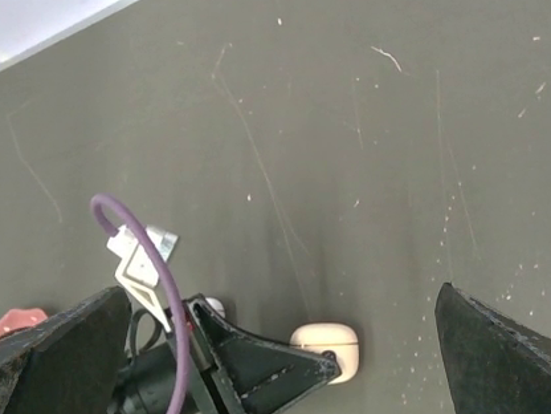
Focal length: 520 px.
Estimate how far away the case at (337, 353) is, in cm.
39.0
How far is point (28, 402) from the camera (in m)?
0.092
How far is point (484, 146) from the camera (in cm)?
39.9
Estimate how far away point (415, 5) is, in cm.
45.7
